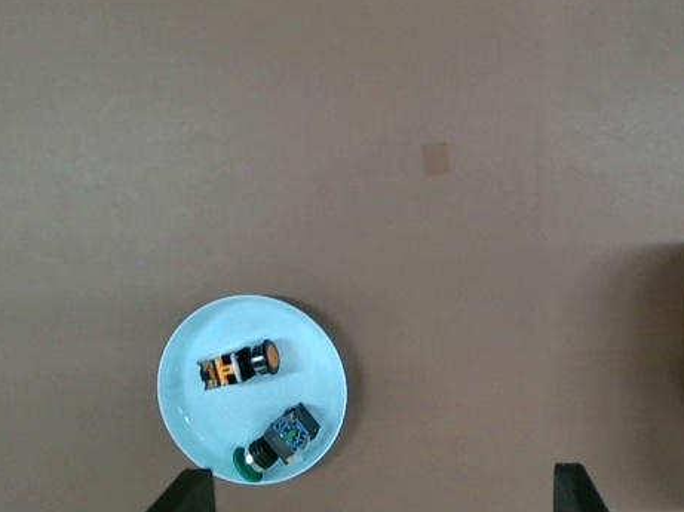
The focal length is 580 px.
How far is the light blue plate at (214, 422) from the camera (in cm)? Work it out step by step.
Real size ≈ 18.6 cm
Edges: (158, 389), (346, 389)
Size in the image = 346 − 158 = 188 px
Depth = focal length × real size / size in the image = 580 × 18.6 / 188 = 57.4 cm
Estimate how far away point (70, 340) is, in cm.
57.6
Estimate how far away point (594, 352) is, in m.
0.54
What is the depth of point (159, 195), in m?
0.56
